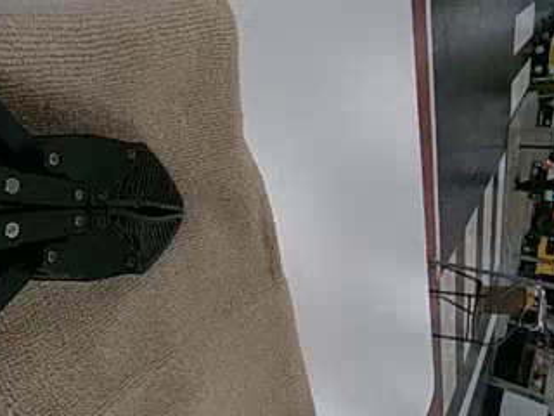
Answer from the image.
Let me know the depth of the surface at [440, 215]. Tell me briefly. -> Roughly 2.99 meters from the viewpoint.
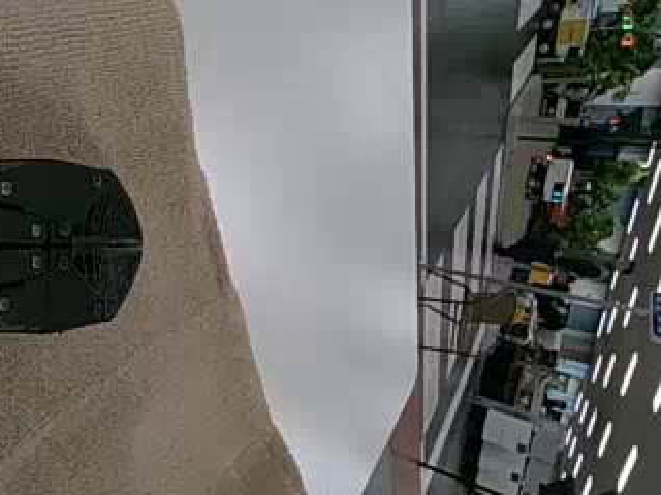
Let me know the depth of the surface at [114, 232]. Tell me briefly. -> Roughly 0.16 meters from the viewpoint.
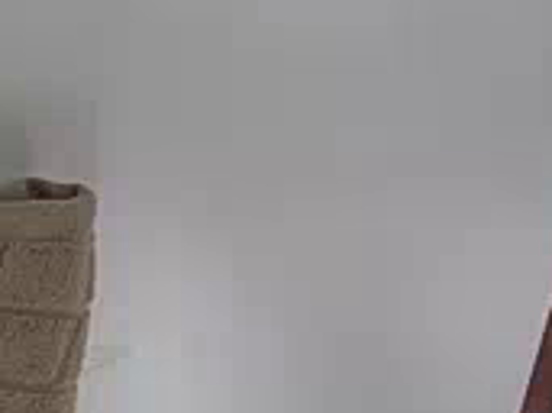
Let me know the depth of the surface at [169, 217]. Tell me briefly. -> Roughly 0.26 meters from the viewpoint.
